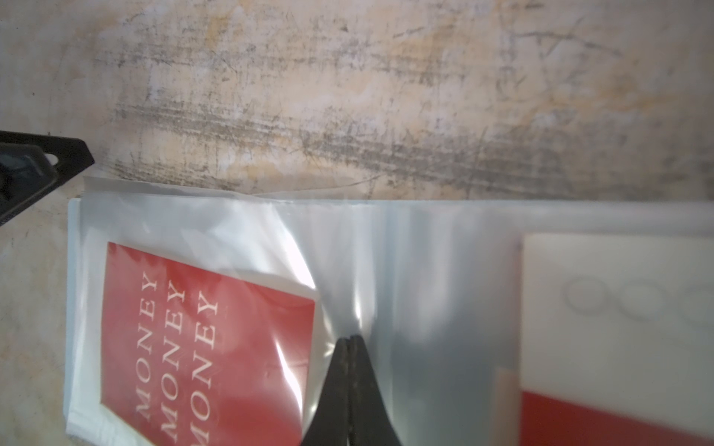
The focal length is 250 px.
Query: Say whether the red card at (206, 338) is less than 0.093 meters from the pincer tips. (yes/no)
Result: yes
